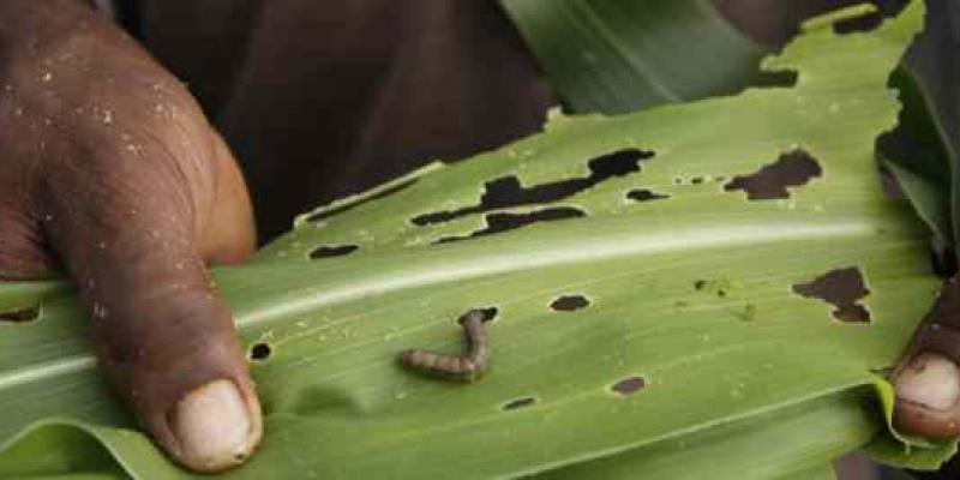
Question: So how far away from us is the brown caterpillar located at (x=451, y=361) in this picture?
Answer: The distance from the camera to the brown caterpillar located at (x=451, y=361) is 47 cm.

